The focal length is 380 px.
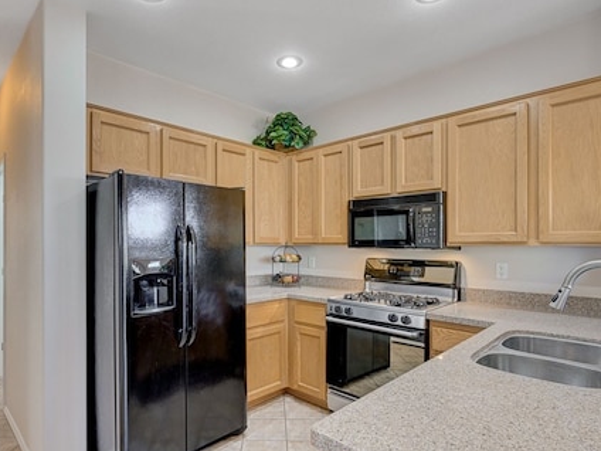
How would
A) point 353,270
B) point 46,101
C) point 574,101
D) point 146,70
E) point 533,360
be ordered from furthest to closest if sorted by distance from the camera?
point 353,270, point 146,70, point 574,101, point 46,101, point 533,360

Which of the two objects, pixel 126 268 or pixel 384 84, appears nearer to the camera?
pixel 126 268

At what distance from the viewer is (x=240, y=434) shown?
2.49m

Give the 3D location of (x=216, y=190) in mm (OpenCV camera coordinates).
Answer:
(-540, -214, 2374)

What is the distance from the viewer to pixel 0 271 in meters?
3.29

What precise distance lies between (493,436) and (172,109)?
2.98m

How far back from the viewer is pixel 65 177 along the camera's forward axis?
1966 mm

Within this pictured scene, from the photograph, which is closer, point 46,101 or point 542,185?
point 46,101

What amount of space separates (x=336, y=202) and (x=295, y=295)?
86cm

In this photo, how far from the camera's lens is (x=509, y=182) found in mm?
2521

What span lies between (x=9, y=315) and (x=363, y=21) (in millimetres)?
3120

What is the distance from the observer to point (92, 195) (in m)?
2.07

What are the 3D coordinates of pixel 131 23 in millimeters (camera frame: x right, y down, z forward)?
(-1026, -1208, 2268)

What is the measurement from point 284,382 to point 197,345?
113 centimetres

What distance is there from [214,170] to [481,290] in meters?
2.17

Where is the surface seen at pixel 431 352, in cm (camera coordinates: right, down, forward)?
(78, 77, 239)

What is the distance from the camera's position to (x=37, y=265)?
1947 mm

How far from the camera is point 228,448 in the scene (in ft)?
7.62

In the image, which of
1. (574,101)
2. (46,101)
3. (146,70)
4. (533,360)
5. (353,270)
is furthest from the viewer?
(353,270)

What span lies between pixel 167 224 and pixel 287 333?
4.91 ft

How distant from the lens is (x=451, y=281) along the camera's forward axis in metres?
2.90

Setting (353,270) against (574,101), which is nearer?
(574,101)

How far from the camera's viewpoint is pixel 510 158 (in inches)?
99.1
